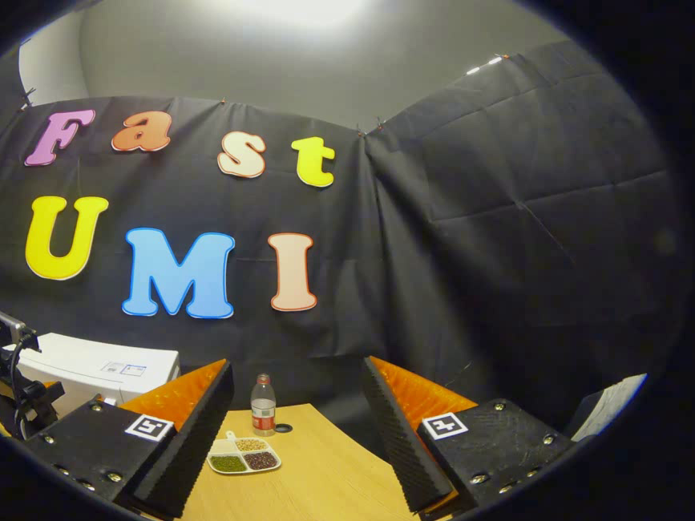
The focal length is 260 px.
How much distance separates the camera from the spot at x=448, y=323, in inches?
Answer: 30.3 inches from the camera.
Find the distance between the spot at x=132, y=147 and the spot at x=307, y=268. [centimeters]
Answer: Around 81.6 centimeters.
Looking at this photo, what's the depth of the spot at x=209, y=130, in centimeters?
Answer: Looks like 75.1 centimeters.
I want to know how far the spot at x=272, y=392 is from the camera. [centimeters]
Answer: Approximately 54.7 centimeters.
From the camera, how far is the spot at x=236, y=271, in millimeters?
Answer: Around 734 millimeters.
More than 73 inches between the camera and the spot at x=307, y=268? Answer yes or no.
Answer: no
